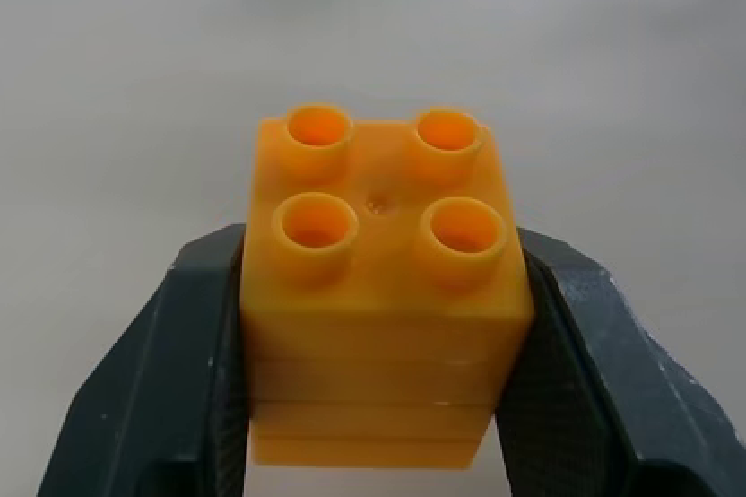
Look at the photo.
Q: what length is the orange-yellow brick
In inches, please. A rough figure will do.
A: 2
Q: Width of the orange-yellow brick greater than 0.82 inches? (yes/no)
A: Yes.
